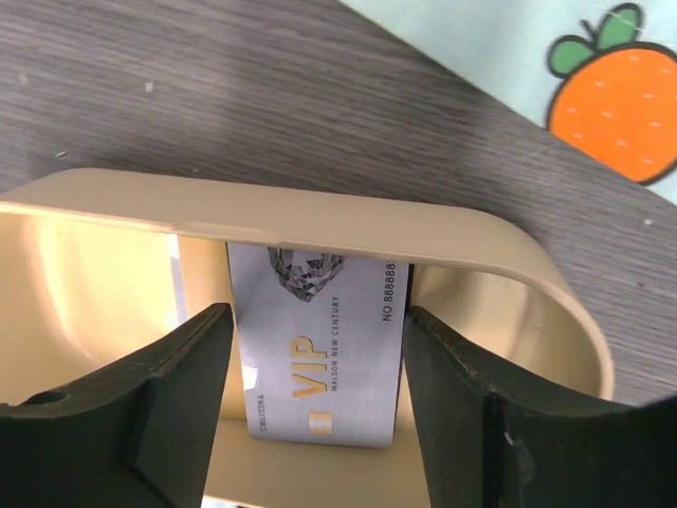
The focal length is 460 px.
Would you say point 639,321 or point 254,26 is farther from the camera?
point 639,321

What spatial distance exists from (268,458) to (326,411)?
0.092 ft

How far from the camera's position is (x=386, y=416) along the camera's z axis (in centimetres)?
15.9

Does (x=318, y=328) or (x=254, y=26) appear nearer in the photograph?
(x=254, y=26)

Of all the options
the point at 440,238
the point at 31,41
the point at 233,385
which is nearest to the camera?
the point at 440,238

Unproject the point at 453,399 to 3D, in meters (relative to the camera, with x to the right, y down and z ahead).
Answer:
(0.024, 0.030, 0.095)

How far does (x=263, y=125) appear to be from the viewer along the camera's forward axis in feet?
0.448

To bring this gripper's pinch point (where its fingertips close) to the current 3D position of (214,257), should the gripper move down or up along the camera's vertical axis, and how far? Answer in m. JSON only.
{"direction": "up", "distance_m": 0.019}

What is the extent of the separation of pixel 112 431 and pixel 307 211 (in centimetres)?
7.1

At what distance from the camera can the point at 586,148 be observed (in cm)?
11.6

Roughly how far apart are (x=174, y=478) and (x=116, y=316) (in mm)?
96

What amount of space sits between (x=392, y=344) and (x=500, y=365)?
0.055 metres

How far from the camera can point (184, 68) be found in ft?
0.435

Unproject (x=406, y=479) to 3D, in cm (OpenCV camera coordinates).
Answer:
(2.3, 7.8, 15.8)

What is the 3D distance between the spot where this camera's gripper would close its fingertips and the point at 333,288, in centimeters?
1.6

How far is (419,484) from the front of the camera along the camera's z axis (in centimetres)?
15.7

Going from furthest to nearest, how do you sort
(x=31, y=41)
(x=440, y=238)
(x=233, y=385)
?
(x=233, y=385)
(x=31, y=41)
(x=440, y=238)

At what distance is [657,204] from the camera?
0.429 feet

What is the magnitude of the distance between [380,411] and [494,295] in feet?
0.181

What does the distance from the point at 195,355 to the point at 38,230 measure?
0.091 meters

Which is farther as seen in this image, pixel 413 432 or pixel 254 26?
pixel 413 432

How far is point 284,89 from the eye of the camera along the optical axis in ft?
0.430

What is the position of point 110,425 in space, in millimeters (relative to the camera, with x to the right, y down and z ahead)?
(-33, 25, 65)

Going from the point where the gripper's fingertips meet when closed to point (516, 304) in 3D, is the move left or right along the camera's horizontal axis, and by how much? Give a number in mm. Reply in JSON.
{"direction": "right", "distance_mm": 65}

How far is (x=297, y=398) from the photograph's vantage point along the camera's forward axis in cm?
15.9

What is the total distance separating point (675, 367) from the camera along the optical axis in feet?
0.499

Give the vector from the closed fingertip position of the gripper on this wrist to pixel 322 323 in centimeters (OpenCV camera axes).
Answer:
(0.3, 0.2, -0.5)
